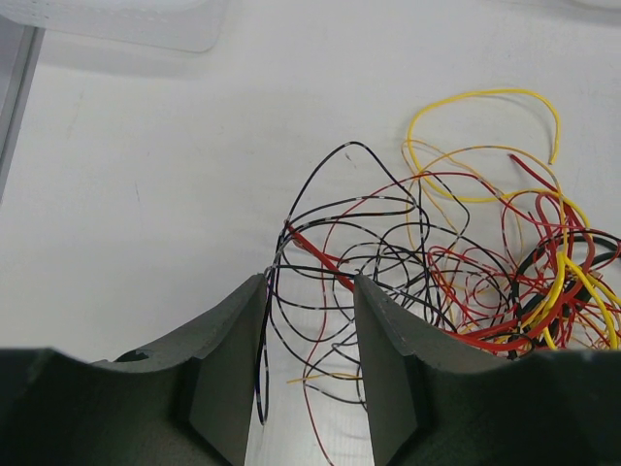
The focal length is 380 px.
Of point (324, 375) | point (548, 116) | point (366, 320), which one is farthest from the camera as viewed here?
point (548, 116)

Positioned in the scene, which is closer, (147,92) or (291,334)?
(291,334)

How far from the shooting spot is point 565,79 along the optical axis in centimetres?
34.4

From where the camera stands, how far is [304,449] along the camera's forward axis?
0.301 meters

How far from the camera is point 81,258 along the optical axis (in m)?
0.327

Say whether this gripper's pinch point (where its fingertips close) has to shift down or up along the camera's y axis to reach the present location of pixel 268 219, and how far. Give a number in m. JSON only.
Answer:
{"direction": "up", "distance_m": 0.039}

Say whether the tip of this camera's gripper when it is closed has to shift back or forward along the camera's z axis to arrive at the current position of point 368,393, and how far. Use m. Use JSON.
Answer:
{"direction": "back", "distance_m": 0.031}

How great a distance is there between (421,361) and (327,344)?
0.254 m

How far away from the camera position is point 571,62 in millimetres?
347

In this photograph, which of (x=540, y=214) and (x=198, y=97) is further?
(x=198, y=97)

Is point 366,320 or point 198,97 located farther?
point 198,97

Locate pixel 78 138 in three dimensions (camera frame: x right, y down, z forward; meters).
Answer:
(-0.203, -0.098, 0.345)

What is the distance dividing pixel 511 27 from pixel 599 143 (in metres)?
0.137

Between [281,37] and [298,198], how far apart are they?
0.528 ft

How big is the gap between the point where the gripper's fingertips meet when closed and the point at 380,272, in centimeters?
18.4

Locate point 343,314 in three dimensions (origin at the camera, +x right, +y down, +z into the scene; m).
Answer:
(0.035, 0.058, 0.316)

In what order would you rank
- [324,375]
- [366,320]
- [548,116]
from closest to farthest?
[366,320]
[324,375]
[548,116]

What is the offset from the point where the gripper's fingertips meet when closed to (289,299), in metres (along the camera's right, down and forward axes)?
(-0.008, 0.029, 0.169)

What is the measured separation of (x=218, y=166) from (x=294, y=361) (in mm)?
181

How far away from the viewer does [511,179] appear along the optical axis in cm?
33.0

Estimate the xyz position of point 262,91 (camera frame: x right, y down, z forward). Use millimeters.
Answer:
(-36, -142, 349)

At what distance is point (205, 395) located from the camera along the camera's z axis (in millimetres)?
72

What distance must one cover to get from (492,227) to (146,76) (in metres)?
0.345

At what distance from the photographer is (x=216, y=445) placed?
80 mm

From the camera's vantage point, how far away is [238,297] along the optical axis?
4.60 inches

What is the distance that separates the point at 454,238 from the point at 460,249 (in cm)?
1.0

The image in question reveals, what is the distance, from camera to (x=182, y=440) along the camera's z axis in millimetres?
65
